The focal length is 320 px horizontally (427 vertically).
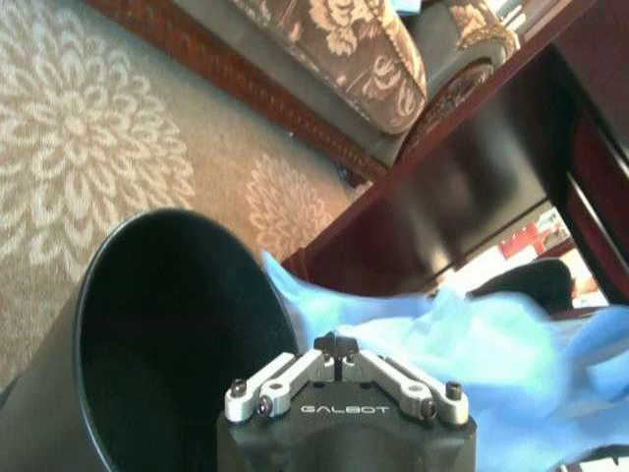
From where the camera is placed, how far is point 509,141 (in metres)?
0.762

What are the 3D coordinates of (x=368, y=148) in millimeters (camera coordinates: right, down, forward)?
(195, -273, 1281)

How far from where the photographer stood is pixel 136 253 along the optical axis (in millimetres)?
317

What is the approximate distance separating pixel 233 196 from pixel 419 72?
2.208 ft

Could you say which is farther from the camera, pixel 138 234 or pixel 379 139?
pixel 379 139

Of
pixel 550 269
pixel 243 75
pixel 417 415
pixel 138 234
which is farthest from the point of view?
pixel 550 269

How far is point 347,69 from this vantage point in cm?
81.6

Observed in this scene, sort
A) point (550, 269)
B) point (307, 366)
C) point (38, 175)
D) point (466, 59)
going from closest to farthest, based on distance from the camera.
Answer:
1. point (307, 366)
2. point (38, 175)
3. point (466, 59)
4. point (550, 269)

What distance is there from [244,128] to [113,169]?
441 millimetres

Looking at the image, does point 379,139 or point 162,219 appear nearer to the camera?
point 162,219

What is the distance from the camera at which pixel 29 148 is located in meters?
0.481

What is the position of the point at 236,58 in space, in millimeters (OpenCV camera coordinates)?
(-199, -327, 765)

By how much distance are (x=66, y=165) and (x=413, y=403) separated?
60.9cm

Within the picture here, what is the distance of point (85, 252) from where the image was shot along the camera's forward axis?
485mm

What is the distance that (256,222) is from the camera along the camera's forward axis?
32.90 inches

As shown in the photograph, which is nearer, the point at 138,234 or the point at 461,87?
the point at 138,234

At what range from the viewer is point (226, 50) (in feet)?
2.438

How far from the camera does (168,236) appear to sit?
1.083 feet

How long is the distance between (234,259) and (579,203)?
1.165 meters

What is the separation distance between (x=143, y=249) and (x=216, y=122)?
0.610 metres

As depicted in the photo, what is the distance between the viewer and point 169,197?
2.132ft

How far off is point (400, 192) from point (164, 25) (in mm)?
560

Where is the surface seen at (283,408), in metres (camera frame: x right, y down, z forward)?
(-0.014, 0.049, 0.125)
